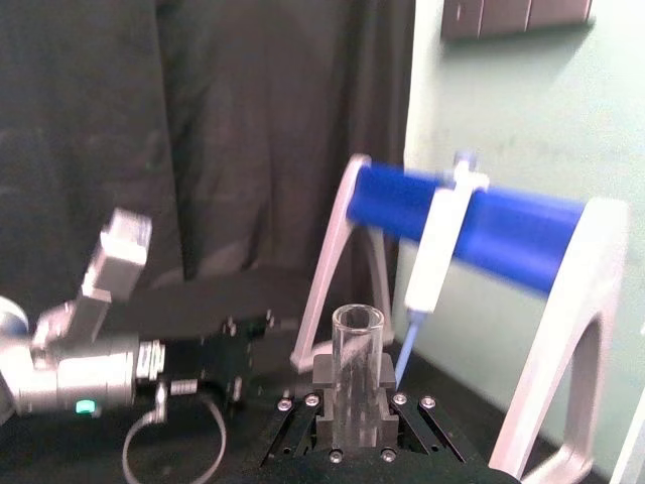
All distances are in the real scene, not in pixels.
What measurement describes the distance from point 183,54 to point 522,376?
2.193 ft

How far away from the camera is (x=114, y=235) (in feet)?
0.804

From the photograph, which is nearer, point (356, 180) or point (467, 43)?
point (356, 180)

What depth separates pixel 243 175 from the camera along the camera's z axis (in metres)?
0.779

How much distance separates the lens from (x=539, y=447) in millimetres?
418

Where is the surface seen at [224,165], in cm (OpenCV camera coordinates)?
(-18.5, -14.7, 75.4)

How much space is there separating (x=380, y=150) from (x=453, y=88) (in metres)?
0.193

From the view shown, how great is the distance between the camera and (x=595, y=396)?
342 millimetres

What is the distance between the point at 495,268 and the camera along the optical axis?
1.065ft

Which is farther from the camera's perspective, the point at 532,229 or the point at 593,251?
the point at 532,229

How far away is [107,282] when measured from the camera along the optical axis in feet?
0.822

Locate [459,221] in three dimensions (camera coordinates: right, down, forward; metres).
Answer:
(0.117, -0.018, 0.337)

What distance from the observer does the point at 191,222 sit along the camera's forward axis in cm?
75.7

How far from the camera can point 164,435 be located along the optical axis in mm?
414

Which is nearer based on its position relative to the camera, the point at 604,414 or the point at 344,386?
the point at 344,386

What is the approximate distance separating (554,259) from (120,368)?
34.6 centimetres

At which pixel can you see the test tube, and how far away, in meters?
[358, 374], 0.141 meters

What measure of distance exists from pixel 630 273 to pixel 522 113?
31.2 cm
